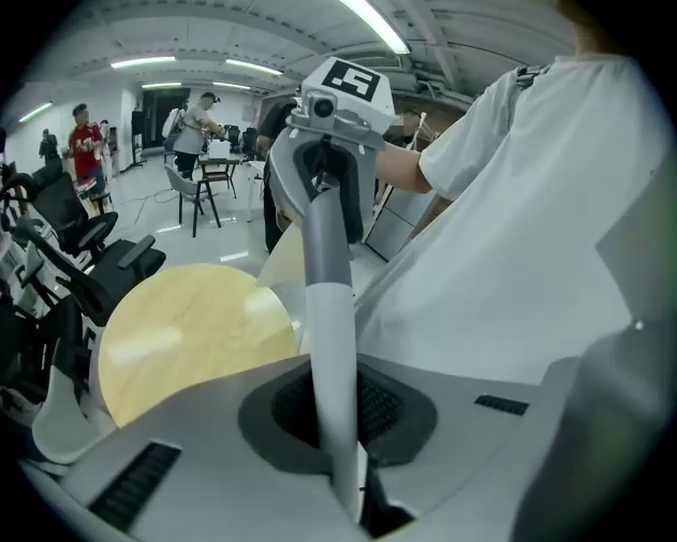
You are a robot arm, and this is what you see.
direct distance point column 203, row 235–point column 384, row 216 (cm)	241
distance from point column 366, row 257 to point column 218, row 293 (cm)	216
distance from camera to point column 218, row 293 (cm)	44
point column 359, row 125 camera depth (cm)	13
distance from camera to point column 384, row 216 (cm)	230
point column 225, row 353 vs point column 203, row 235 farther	point column 203, row 235
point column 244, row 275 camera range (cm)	53
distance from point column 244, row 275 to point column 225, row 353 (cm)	28
